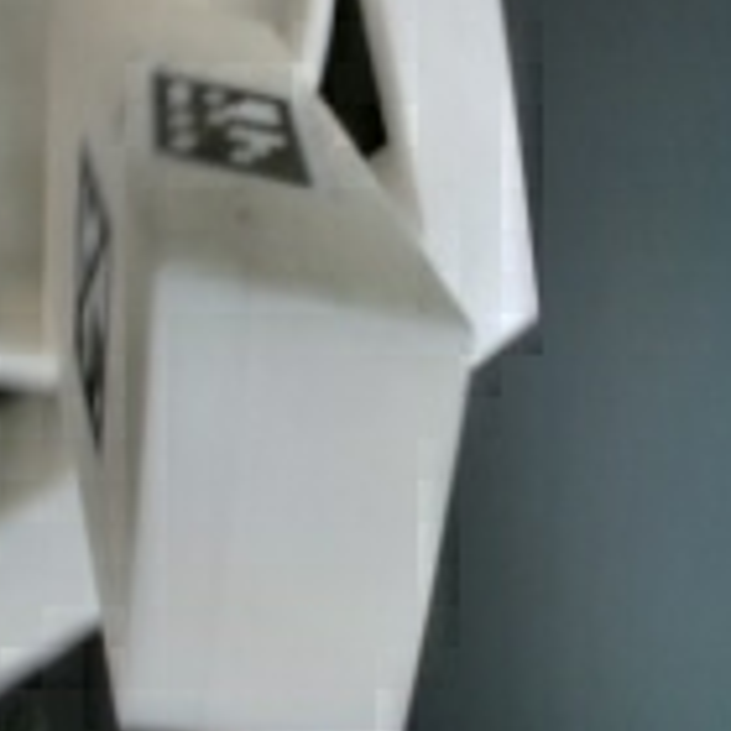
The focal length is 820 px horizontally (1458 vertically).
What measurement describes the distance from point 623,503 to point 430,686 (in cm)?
6.0

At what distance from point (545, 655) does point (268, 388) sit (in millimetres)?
167

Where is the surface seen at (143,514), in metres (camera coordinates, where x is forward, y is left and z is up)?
(0.090, 0.024, -0.009)

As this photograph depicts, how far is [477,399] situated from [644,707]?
8.8cm

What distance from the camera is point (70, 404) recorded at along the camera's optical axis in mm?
130

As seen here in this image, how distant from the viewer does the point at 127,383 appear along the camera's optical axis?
3.66 inches

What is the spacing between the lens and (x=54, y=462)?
0.158m

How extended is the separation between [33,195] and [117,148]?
2.79 inches

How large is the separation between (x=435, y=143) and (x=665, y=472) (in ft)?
0.359

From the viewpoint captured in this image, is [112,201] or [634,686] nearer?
[112,201]

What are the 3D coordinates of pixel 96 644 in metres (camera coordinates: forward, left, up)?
(0.203, 0.066, -0.039)

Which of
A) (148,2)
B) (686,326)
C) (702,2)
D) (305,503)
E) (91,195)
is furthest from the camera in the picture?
(686,326)

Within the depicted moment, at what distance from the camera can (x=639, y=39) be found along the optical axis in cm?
19.2

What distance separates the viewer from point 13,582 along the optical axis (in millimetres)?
158

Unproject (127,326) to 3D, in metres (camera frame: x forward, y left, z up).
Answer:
(0.093, 0.027, 0.003)

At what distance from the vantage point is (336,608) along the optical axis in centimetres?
9.8

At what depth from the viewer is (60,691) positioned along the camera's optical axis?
20.4cm

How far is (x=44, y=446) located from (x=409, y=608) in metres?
0.094

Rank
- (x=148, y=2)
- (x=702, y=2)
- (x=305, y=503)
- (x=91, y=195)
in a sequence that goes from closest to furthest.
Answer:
1. (x=305, y=503)
2. (x=91, y=195)
3. (x=148, y=2)
4. (x=702, y=2)

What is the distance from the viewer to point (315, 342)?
0.289ft

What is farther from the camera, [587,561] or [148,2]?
[587,561]

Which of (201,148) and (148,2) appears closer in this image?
(201,148)

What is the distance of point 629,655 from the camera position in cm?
24.5
